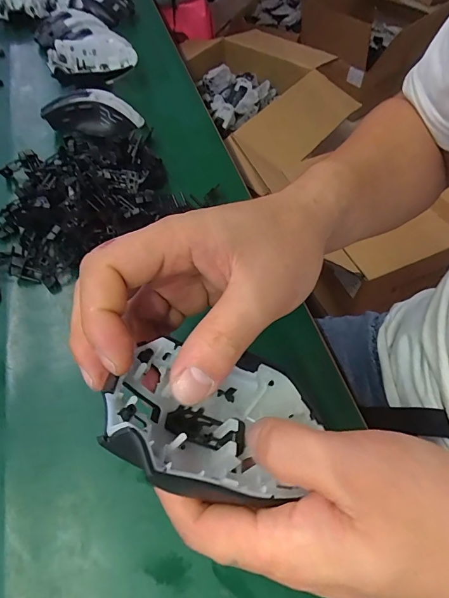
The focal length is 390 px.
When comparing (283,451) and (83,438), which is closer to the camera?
(283,451)

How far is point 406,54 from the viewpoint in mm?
1420

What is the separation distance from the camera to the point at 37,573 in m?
0.23

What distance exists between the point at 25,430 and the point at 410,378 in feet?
1.03

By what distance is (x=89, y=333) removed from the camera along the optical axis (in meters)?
0.17

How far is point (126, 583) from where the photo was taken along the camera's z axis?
9.10 inches

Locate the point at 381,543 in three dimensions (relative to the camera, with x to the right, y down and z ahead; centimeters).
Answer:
(5.7, 8.9, 14.2)

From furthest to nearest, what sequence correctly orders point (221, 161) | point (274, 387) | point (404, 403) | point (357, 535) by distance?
1. point (221, 161)
2. point (404, 403)
3. point (274, 387)
4. point (357, 535)

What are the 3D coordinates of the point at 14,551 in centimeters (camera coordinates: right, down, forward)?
(-12.8, 15.3, 23.8)

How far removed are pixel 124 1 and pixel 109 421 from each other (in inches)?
28.84

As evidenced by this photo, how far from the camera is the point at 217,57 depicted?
3.896 ft

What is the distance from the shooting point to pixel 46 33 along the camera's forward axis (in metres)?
0.57

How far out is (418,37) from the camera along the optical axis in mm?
1400

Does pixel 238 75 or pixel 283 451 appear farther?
pixel 238 75

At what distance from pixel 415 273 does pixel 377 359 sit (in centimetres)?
46.2

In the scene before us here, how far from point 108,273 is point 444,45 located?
1.018 feet

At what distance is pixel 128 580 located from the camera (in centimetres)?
23.2

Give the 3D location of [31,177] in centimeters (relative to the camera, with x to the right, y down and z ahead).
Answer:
(-20.0, -12.6, 40.6)

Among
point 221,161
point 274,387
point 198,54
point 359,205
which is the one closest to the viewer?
point 274,387

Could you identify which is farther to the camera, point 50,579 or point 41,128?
point 41,128

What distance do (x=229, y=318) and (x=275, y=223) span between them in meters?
0.06

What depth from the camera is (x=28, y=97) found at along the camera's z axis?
512 millimetres

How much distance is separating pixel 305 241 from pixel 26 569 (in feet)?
0.82
